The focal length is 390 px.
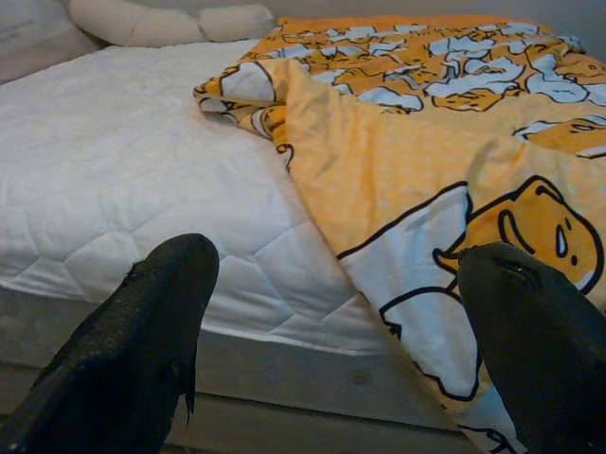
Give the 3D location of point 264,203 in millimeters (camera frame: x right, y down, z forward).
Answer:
(-61, -34, 523)

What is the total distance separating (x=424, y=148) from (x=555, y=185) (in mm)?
145

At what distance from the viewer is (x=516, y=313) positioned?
76mm

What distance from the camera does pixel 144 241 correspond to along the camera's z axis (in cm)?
52.5

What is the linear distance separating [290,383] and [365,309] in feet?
0.67

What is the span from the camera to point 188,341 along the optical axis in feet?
0.27

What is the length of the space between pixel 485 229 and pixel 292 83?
37.7cm

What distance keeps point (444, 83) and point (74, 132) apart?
0.77m

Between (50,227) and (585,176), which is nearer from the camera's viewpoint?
(585,176)

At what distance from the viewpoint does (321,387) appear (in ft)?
1.86

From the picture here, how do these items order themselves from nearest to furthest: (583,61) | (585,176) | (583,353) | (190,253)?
1. (583,353)
2. (190,253)
3. (585,176)
4. (583,61)

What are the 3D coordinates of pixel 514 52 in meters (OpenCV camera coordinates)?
(0.506, -0.437, 0.946)

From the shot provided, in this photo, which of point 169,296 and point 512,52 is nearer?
point 169,296

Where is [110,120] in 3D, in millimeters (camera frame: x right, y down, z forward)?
(-427, -231, 812)

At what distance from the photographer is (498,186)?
1.331ft

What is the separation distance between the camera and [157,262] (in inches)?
3.16

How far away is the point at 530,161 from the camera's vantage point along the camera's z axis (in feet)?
1.35

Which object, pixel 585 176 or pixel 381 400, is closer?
pixel 585 176

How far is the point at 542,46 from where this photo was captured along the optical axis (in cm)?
95.4

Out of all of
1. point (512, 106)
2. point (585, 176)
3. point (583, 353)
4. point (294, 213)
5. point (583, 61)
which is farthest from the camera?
point (583, 61)

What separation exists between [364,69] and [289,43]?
1.315 feet

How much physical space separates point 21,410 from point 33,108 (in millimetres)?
1116

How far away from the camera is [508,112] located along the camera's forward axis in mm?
662
